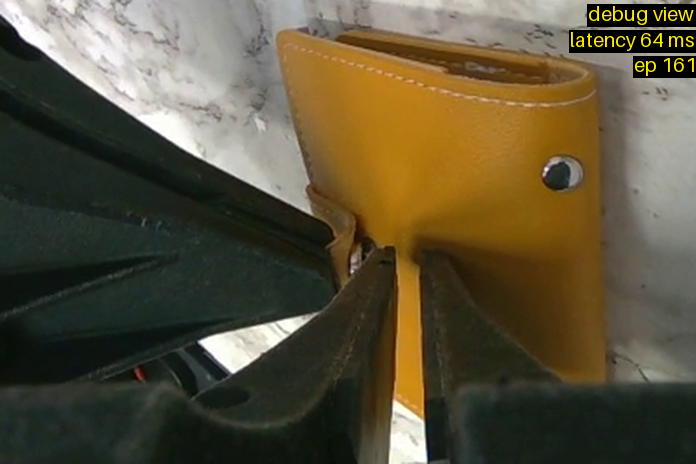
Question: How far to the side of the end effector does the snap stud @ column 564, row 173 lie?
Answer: 2.7 centimetres to the right

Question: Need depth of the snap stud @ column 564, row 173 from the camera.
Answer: 11.4 centimetres

